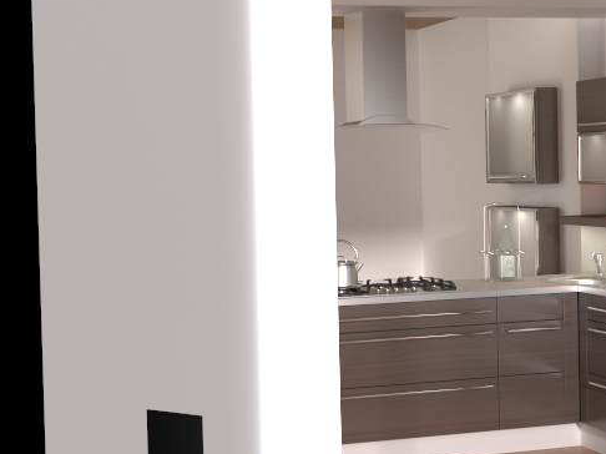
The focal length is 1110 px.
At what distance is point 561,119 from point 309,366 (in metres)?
5.25

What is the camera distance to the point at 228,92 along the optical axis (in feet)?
6.66

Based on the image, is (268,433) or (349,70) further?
(349,70)

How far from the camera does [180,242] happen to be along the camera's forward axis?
2010 mm

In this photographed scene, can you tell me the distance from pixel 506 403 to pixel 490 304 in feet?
1.78

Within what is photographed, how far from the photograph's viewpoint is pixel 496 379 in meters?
6.10

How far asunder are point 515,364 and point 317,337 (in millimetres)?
4176

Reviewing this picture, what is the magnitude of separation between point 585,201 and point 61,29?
543 cm

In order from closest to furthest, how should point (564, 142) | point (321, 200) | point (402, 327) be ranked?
point (321, 200)
point (402, 327)
point (564, 142)

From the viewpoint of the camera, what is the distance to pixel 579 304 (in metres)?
6.24

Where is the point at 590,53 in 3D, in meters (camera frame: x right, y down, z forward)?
(1.73, -1.06, 6.89)

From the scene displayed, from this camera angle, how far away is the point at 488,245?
25.0 ft

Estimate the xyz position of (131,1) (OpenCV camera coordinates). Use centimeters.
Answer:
(-31, -40, 196)

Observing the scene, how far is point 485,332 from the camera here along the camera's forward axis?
237 inches

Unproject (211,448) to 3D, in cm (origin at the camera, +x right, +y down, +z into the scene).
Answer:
(-17, 41, 205)

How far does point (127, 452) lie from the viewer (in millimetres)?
1993

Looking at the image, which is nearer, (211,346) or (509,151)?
(211,346)

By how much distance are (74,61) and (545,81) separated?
564 centimetres

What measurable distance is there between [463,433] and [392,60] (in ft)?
6.72

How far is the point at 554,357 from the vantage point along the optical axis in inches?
245

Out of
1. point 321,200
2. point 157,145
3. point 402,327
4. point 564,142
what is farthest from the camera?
point 564,142

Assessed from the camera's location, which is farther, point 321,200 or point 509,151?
point 509,151

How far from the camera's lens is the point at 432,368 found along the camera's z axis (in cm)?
596
